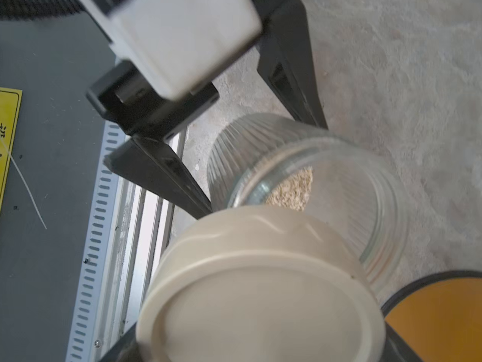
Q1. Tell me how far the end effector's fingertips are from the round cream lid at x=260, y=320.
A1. Distance is 1.4cm.

